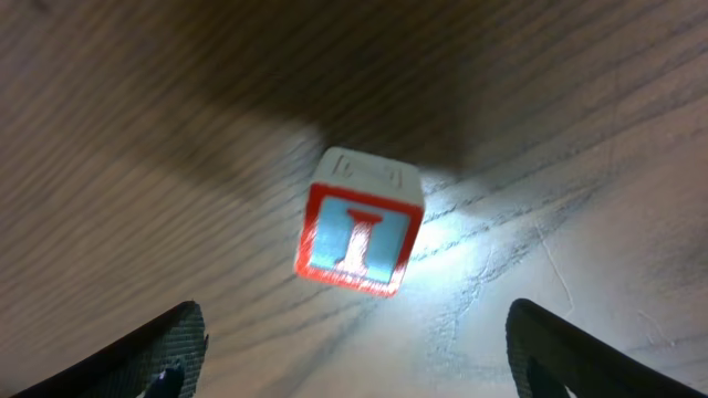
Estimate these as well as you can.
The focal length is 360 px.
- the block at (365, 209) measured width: 2.9 centimeters.
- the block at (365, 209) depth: 8.8 centimeters.
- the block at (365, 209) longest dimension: 4.0 centimeters.
